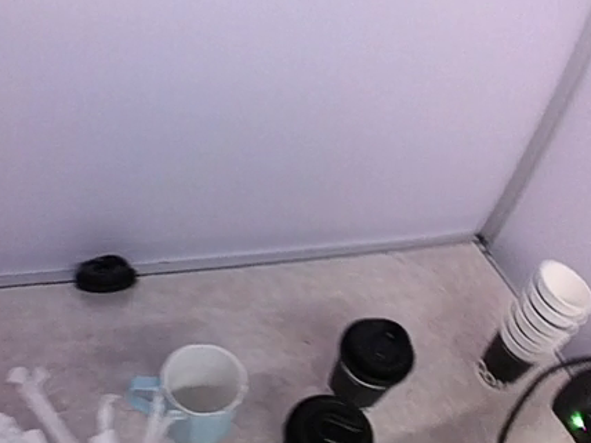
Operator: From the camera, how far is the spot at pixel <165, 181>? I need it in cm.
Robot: The spot at pixel <165, 181> sits about 63.0 cm away.
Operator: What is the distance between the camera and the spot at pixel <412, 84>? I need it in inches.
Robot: About 26.4 in from the camera.
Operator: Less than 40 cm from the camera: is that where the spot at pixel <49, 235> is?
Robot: no
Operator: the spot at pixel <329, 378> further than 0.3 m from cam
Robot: yes
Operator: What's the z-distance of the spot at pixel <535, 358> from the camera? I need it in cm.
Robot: I'd estimate 58.7 cm.
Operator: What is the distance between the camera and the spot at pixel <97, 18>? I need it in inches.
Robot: It's 18.1 in away.
